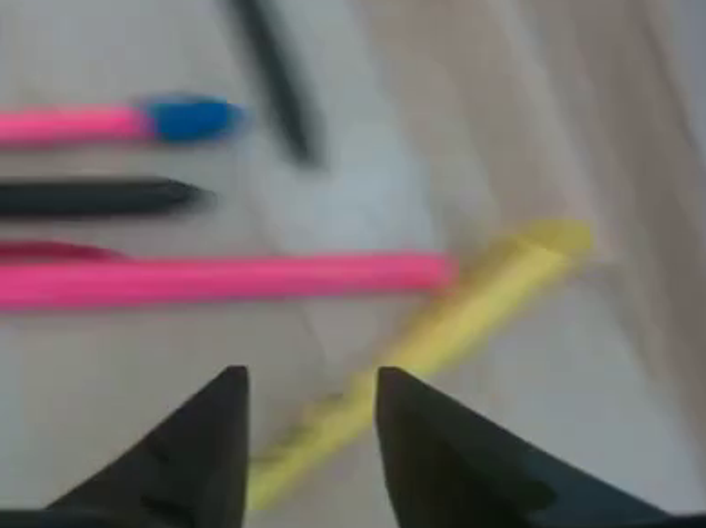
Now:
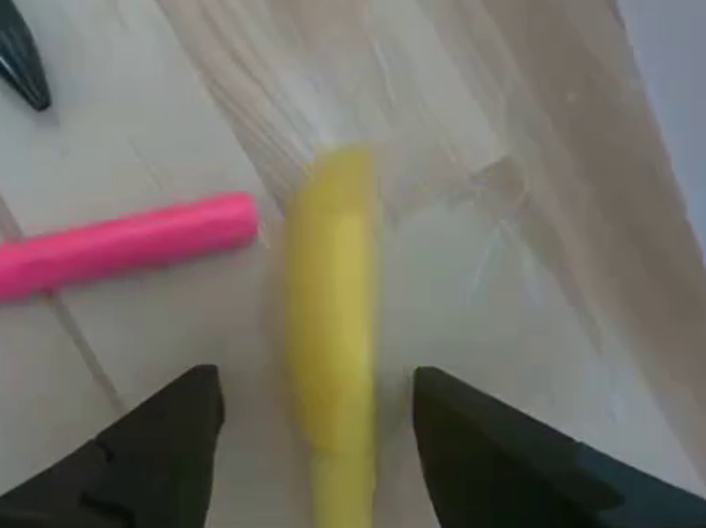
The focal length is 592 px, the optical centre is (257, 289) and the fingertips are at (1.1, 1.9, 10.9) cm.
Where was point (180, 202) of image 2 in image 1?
[393, 251]
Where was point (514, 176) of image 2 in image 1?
[614, 276]
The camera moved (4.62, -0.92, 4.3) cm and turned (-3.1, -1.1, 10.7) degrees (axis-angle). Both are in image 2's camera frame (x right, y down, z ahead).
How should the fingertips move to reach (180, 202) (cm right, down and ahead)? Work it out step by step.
Match in image 1: (393, 251)
Lens distortion: small
Corrected for the turn = (393, 251) rotated by (3.1, 1.1, -10.7) degrees = (393, 193)
Disparity in x = 393 − 180 = 213 px
Pixels from centre = 393 − 257 = 136 px
Depth = (focal length × move right − pixels from centre × move ahead) / disparity = (592 × 4.62 − 136 × 4.3) / 213 = (2735.04 − 584.8) / 213 = 2150.24 / 213 = 10.1 cm
Right of the camera = (x − centre x) × depth / focal length = (180 − 257) × 10.1 / 592 = -1.3 cm
Down from the camera = (y − centre y) × depth / focal length = (202 − 289) × 10.1 / 592 = -1.5 cm
From the fingertips = (right, down, depth) − fingertips = (-1.3, -1.5, 10.1) − (1.1, 1.9, 10.9) = (-2.4, -3.4, -0.8) cm
If I closed now, would that point be between the fingertips? no
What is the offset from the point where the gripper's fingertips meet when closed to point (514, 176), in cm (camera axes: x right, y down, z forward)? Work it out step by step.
Match in image 1: (614, 276)
Lens distortion: small
Corrected for the turn = (614, 276) rotated by (3.1, 1.1, -10.7) degrees = (620, 175)
Disparity in x = 620 − 514 = 106 px
Pixels from centre = 620 − 257 = 363 px
Depth = (focal length × move right − pixels from centre × move ahead) / disparity = (592 × 4.62 − 363 × 4.3) / 106 = (2735.04 − 1560.9) / 106 = 1174.14 / 106 = 11.1 cm
Right of the camera = (x − centre x) × depth / focal length = (514 − 257) × 11.1 / 592 = 4.8 cm
Down from the camera = (y − centre y) × depth / focal length = (176 − 289) × 11.1 / 592 = -2.1 cm
From the fingertips = (right, down, depth) − fingertips = (4.8, -2.1, 11.1) − (1.1, 1.9, 10.9) = (3.7, -4.0, 0.2) cm
If I closed now, would that point be between the fingertips? no
